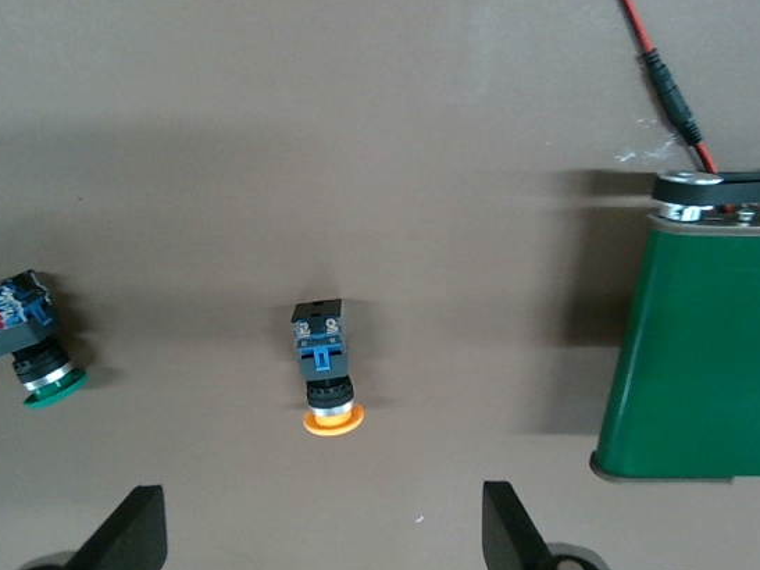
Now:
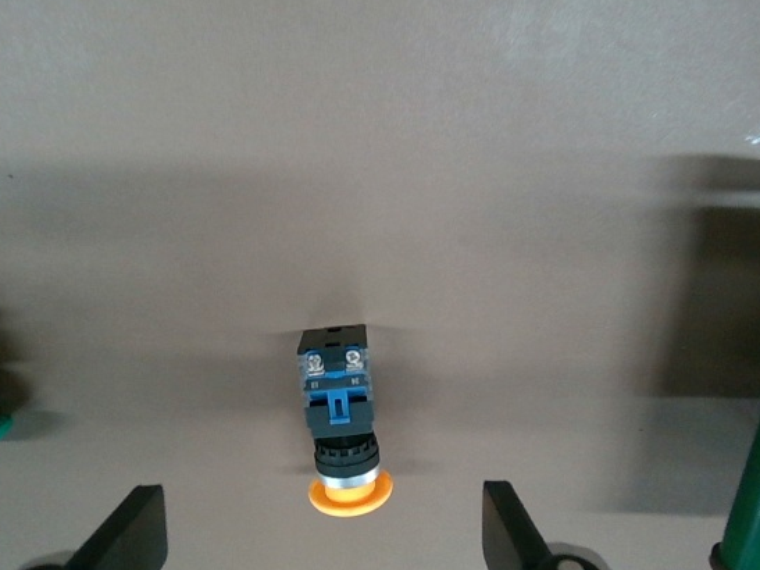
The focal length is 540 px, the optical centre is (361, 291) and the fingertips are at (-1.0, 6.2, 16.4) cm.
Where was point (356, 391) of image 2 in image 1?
[333, 347]
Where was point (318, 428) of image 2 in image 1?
[308, 374]
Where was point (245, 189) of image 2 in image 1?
[248, 203]
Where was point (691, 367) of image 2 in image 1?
[581, 324]
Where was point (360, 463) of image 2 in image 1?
[339, 398]
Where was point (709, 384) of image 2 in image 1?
[594, 336]
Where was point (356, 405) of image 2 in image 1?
[334, 357]
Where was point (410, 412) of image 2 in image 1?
[376, 360]
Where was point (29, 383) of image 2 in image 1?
[97, 347]
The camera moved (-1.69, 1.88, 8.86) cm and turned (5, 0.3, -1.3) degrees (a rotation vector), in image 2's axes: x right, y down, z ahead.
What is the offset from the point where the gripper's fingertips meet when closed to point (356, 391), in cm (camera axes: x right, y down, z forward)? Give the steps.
In image 1: (333, 347)
Lens distortion: small
Without the rotation = (333, 347) rotated by (-5, -0.3, 1.3) degrees = (328, 395)
Disparity in x = 328 − 356 = -28 px
Pixels from centre = 328 − 361 = -33 px
Depth = (focal length × move right − pixels from centre × move ahead) ÷ disparity = (540 × (-1.69) − (-33) × 8.86) ÷ (-28) = (-912.6 − (-292.38)) ÷ (-28) = -620.22 ÷ (-28) = 22.2 cm
Right of the camera = (x − centre x) × depth ÷ focal length = (356 − 361) × 22.2 ÷ 540 = -0.2 cm
Down from the camera = (y − centre y) × depth ÷ focal length = (391 − 291) × 22.2 ÷ 540 = 4.1 cm
Offset = (right, down, depth) − fingertips = (-0.2, 4.1, 22.2) − (-1.0, 6.2, 16.4) = (0.8, -2.1, 5.8) cm
Would closing now pinch that exact spot? no
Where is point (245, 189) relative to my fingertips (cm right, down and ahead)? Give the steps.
In image 1: (248, 203)
Lens distortion: small
Without the rotation = (248, 203) rotated by (-5, -0.3, 1.3) degrees = (248, 248)
Disparity in y = 248 − 189 = 59 px
Pixels from centre = 248 − 291 = -43 px
Depth = (focal length × move down − pixels from centre × move ahead) ÷ disparity = (540 × 1.88 − (-43) × 8.86) ÷ 59 = (1015.2 − (-380.98)) ÷ 59 = 1396.18 ÷ 59 = 23.7 cm
Right of the camera = (x − centre x) × depth ÷ focal length = (245 − 361) × 23.7 ÷ 540 = -5.1 cm
Down from the camera = (y − centre y) × depth ÷ focal length = (189 − 291) × 23.7 ÷ 540 = -4.5 cm
Offset = (right, down, depth) − fingertips = (-5.1, -4.5, 23.7) − (-1.0, 6.2, 16.4) = (-4.1, -10.7, 7.3) cm
Would closing now pinch that exact spot? no
